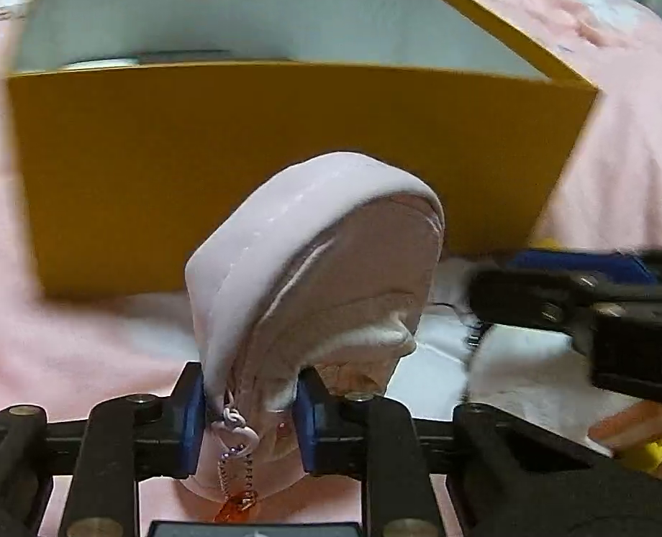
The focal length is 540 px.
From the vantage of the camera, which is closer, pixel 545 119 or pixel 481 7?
pixel 545 119

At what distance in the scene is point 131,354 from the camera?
22.0 centimetres

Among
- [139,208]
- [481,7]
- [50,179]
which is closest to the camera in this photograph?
[50,179]

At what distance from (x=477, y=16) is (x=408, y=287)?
28.0cm

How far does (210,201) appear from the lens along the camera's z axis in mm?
220

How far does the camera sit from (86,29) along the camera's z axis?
0.328 metres

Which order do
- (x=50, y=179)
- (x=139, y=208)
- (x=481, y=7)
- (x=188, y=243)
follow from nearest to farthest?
(x=50, y=179) → (x=139, y=208) → (x=188, y=243) → (x=481, y=7)

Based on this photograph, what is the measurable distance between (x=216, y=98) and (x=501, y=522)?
16.8 centimetres

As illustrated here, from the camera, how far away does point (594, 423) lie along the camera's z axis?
19.0 centimetres

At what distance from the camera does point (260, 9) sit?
14.51 inches

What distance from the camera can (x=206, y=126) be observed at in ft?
0.633

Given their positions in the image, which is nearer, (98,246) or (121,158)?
(121,158)

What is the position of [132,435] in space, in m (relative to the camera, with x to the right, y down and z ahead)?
(-0.034, 0.029, 0.085)

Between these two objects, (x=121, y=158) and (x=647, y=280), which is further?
(x=121, y=158)

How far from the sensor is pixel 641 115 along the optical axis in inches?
13.27

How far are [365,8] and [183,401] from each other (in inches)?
14.88

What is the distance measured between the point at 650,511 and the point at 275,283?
3.38 inches

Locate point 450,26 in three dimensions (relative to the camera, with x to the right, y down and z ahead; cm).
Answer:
(9.6, -18.1, 37.3)

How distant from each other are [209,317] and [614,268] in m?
0.139

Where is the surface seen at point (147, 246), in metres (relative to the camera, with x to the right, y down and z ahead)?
(-0.080, -0.010, 0.225)

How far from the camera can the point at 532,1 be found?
28.08 inches

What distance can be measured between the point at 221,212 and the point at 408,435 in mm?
159

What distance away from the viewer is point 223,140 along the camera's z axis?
20.1 centimetres
